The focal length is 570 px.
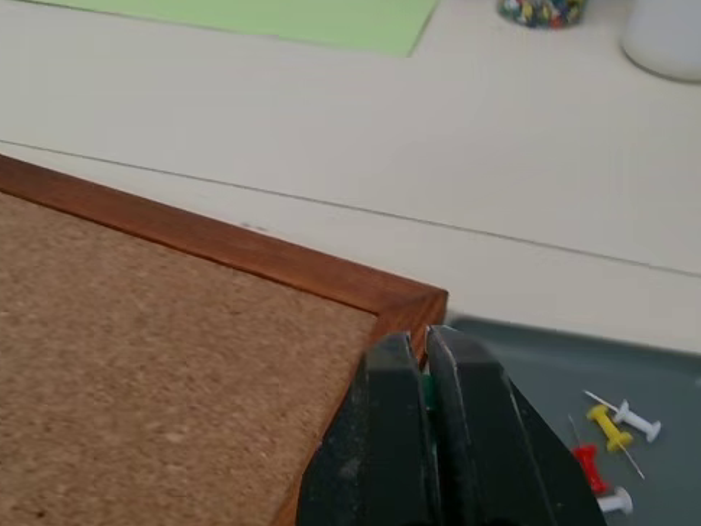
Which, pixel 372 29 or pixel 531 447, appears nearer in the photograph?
pixel 531 447

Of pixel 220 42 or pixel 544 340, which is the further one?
pixel 220 42

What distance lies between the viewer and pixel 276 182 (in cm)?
25.6

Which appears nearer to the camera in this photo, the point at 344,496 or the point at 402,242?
the point at 344,496

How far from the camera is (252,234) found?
20.9 centimetres

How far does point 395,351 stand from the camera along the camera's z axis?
0.083 m

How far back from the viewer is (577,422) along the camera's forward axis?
16.9 cm

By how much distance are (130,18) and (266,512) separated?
34.2cm

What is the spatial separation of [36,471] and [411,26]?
334 millimetres

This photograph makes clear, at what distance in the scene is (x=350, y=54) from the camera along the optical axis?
0.347m

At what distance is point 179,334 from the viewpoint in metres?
0.180

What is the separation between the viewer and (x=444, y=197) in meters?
0.253

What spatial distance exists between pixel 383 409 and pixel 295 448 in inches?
3.64

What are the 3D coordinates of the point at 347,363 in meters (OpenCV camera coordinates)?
(-0.001, 0.031, 0.172)

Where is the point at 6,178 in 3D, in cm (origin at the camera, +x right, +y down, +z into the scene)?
(-13.8, -3.4, 23.2)

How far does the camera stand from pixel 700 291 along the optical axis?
21.5cm

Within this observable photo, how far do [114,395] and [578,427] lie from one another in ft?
0.451
